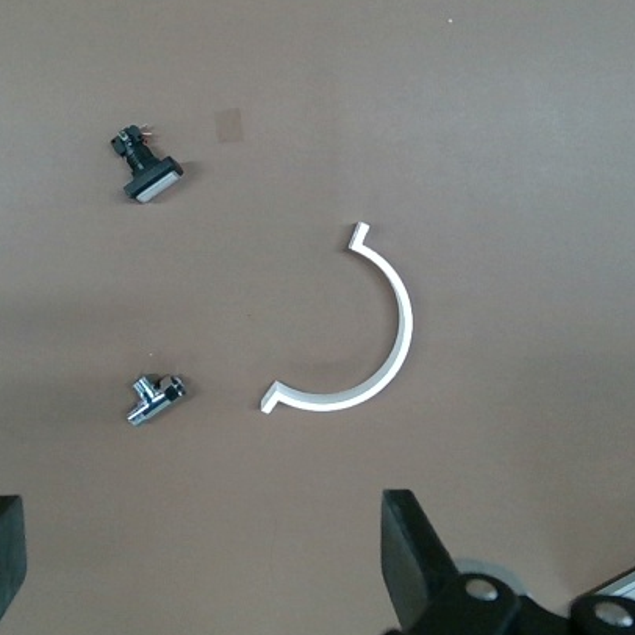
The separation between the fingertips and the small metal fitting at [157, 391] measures 408 millimeters.
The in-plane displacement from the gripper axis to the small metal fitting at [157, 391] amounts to 71 millimeters to the left and 79 millimeters down.
